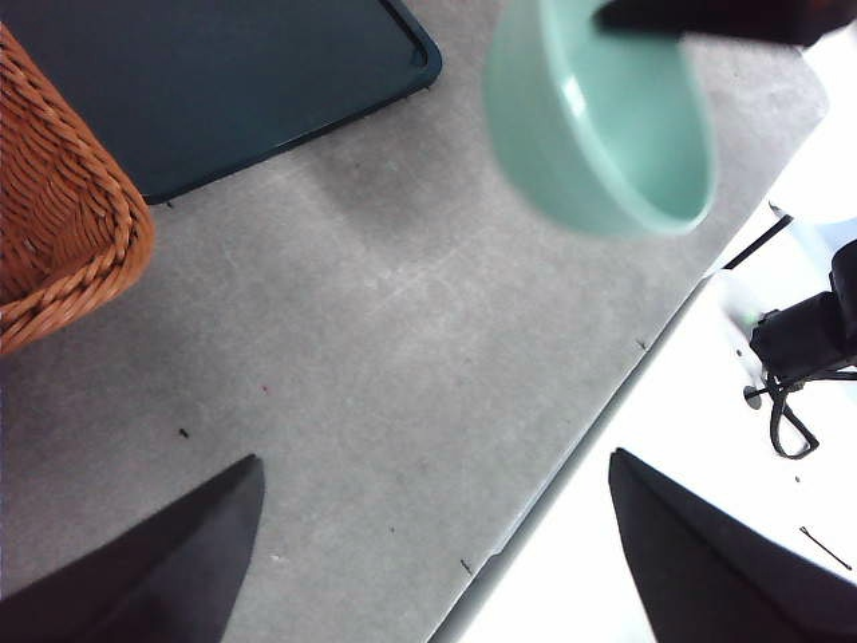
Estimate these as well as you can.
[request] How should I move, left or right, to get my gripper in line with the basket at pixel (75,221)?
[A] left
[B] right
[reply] A
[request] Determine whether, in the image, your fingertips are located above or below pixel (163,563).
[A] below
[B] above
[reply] B
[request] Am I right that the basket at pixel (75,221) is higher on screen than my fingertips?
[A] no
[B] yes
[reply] B
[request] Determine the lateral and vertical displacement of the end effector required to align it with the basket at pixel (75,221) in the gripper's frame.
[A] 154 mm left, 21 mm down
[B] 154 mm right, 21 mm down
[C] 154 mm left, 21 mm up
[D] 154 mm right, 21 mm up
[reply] C
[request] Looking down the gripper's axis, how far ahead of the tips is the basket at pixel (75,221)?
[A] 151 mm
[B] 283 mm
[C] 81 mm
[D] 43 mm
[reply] A
